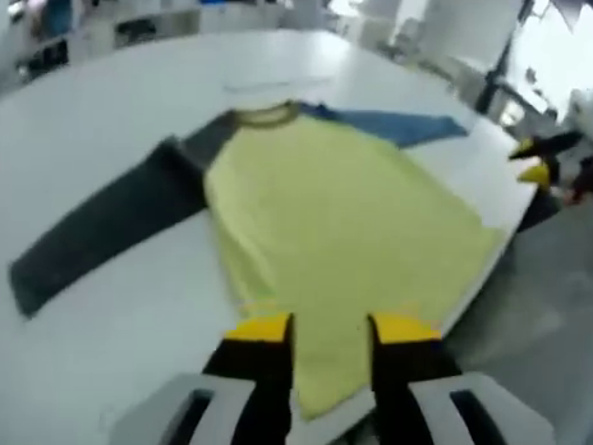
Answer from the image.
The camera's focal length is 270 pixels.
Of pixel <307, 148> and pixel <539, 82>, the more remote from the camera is pixel <539, 82>.
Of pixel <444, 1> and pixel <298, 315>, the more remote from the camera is pixel <444, 1>.
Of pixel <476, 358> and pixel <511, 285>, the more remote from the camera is pixel <511, 285>.
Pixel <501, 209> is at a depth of 392 mm.
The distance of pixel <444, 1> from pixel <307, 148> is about 5231 mm.
